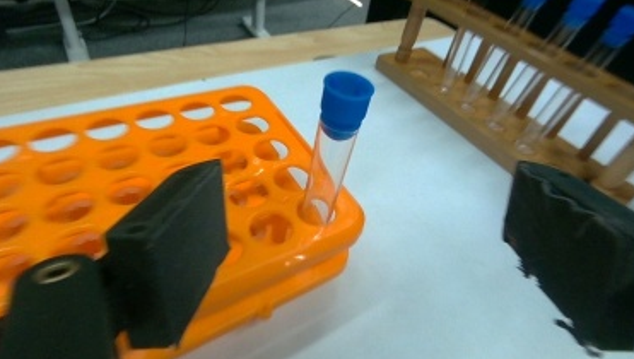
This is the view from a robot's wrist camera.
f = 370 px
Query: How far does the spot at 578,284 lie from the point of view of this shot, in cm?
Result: Estimated at 7.0 cm.
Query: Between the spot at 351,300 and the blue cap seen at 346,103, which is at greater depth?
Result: It's the spot at 351,300.
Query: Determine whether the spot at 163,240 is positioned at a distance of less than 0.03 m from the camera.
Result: No.
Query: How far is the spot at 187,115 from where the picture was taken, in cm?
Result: Close to 22.1 cm.
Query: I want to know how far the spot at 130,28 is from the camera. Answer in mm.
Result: I'd estimate 1639 mm.
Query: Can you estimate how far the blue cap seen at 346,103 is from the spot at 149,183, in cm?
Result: Best guess: 10.1 cm.
